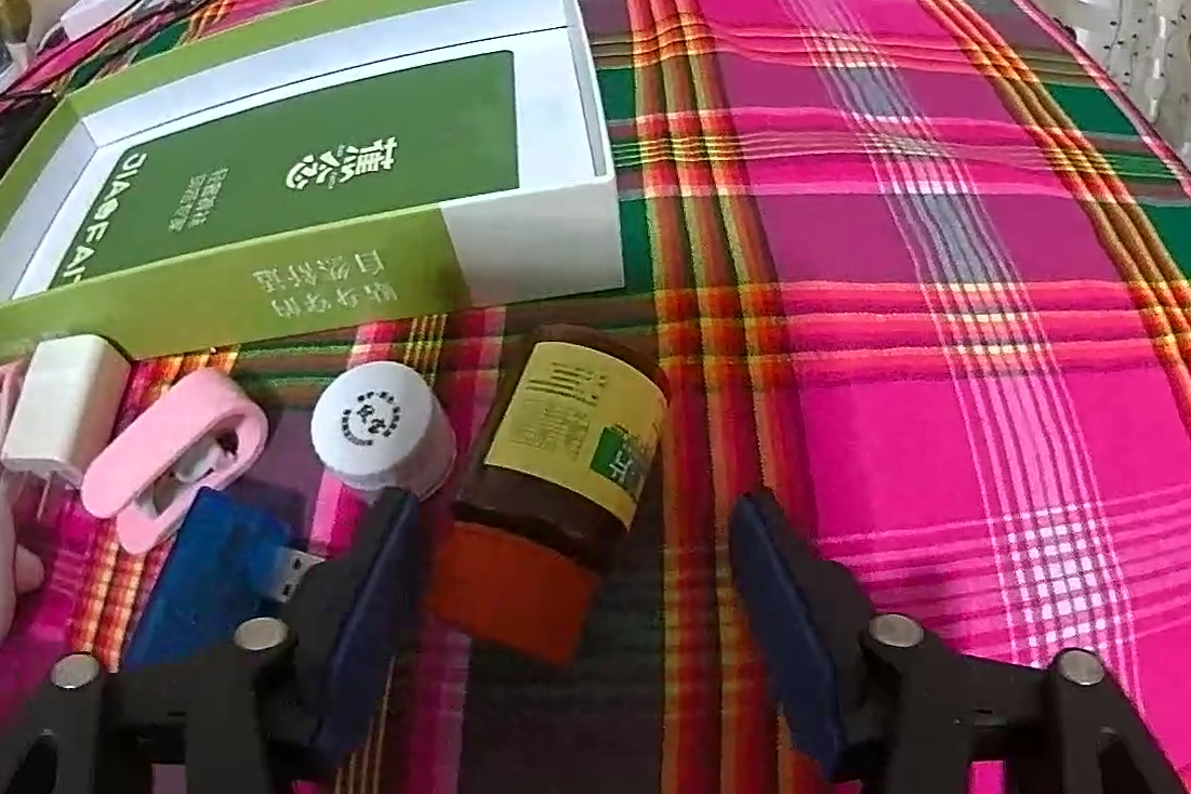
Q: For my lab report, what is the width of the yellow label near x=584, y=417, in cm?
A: About 2.6 cm across.
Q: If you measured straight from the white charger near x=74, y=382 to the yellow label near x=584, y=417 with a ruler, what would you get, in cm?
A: Around 14.2 cm.
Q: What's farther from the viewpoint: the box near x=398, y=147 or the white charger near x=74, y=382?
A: The box lies farther out.
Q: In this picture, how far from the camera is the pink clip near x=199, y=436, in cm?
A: About 12.9 cm from the camera.
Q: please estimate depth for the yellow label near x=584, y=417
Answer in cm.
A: Roughly 10.9 cm from the viewpoint.
